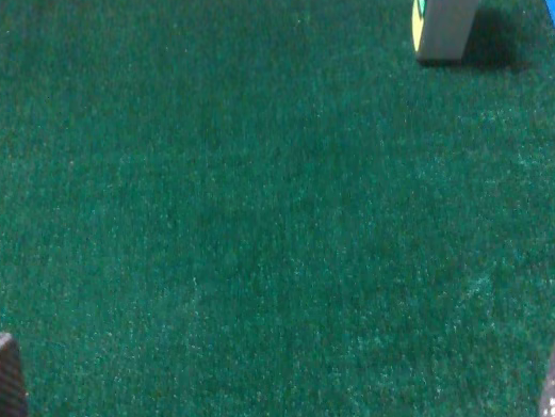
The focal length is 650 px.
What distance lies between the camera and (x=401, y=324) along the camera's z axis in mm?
382

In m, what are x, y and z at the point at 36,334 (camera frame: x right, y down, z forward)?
(-0.144, 0.075, 0.385)

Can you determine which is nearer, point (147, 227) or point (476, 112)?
point (147, 227)

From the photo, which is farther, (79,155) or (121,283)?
(79,155)

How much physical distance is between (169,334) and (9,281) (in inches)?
4.38

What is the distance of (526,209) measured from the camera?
423 mm

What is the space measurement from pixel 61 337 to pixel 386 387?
0.19 meters

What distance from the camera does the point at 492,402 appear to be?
35.7 cm

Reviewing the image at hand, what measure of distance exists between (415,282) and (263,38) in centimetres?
23.5

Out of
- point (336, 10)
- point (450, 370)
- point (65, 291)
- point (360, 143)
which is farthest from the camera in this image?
point (336, 10)

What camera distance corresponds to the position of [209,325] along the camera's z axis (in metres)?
0.39

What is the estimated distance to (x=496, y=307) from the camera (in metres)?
0.39

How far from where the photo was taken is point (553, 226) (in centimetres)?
41.6

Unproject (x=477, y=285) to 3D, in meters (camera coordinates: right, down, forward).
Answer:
(0.120, 0.046, 0.395)

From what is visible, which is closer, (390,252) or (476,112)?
(390,252)

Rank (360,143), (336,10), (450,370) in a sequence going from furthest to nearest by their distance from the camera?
(336,10), (360,143), (450,370)

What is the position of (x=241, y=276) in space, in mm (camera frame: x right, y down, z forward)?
(-23, 42, 402)

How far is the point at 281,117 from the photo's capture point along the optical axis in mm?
471

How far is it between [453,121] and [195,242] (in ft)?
0.66

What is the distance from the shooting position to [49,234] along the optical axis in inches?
16.67

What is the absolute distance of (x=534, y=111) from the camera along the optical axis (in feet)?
1.53

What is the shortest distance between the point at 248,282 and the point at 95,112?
0.603ft

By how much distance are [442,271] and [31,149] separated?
0.29 meters
